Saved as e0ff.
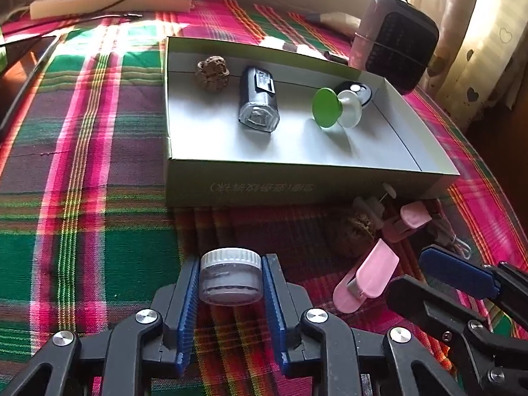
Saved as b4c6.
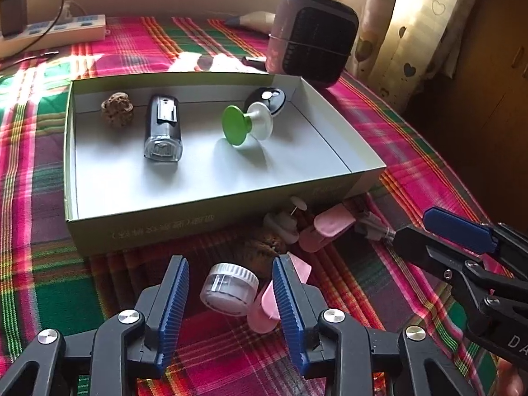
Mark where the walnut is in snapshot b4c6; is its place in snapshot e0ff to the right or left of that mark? Right
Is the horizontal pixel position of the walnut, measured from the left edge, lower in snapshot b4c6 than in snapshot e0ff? Yes
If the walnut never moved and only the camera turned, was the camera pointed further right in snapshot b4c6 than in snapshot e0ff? Yes
